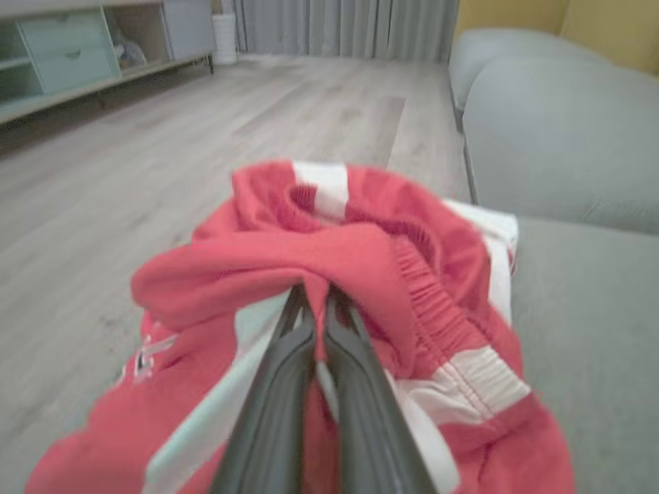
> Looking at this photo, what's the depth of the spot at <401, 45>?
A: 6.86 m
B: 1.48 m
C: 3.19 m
C
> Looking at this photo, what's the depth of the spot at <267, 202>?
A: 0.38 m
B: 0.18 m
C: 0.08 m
B
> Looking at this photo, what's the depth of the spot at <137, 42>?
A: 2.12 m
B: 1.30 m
A
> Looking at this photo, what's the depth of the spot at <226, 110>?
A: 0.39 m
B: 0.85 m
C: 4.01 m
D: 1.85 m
D
